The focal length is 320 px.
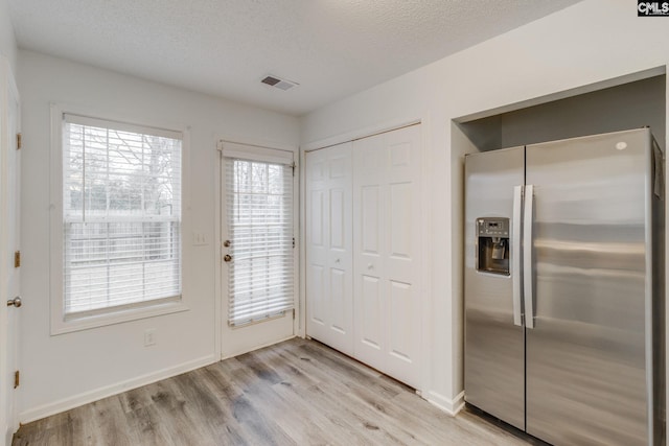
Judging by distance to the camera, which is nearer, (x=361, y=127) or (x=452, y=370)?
(x=452, y=370)

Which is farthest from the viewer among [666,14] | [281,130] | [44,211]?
[281,130]

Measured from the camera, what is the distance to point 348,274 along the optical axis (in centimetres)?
303

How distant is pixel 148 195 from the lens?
8.39 feet

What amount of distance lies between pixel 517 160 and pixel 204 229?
247cm

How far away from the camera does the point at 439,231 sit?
2262 millimetres

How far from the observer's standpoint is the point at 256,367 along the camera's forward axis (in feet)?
9.32

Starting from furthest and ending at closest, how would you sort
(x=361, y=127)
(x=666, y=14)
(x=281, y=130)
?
(x=281, y=130) > (x=361, y=127) > (x=666, y=14)

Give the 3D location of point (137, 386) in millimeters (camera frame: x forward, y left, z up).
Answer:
(2494, 1535, -1278)

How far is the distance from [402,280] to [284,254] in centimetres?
139

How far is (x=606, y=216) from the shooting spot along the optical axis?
158cm

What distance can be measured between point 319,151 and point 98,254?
2.07 metres

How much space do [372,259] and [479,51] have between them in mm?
1704

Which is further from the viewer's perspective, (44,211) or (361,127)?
(361,127)

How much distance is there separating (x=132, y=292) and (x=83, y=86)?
1.55 m

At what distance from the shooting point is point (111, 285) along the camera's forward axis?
241cm

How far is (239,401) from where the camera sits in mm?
2324

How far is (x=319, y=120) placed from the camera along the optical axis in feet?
10.7

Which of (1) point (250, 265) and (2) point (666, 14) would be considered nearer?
(2) point (666, 14)

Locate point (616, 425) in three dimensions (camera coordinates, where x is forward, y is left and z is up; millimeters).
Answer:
(1570, -1382, -995)

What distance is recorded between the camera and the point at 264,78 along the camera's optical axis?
2516 millimetres

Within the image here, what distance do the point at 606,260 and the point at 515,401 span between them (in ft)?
3.24

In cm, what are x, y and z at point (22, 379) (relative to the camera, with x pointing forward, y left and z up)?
(207, 202, -101)
